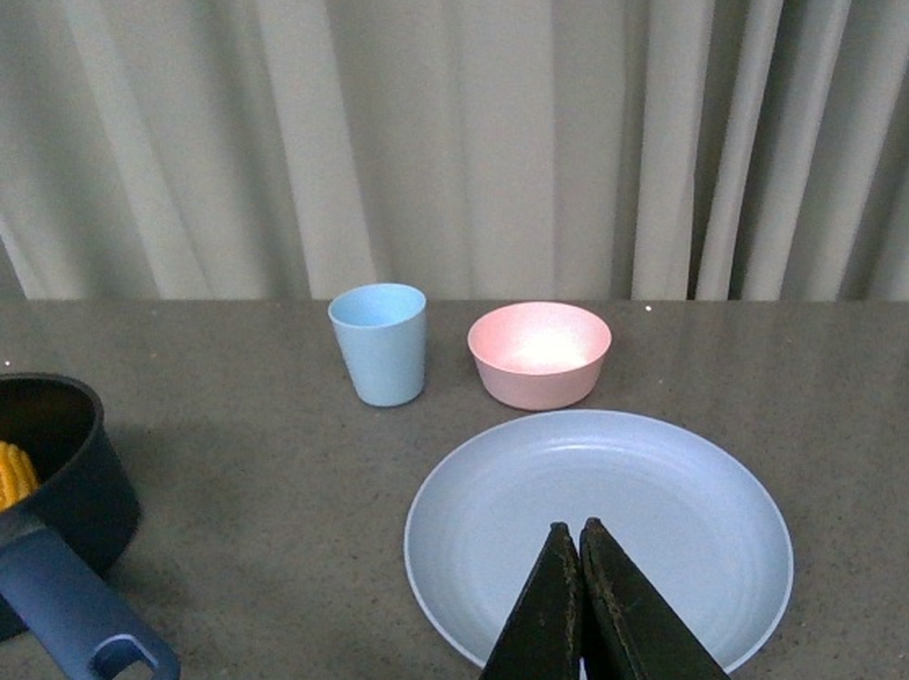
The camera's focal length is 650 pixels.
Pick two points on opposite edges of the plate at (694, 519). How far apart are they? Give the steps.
Real span ≈ 21.9 cm
Edge pixels: (405, 535), (790, 543)
Span in the image = √((790 − 405)² + (543 − 535)²) = 385 px
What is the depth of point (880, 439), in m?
0.493
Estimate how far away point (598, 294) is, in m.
0.718
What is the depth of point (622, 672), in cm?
7.2
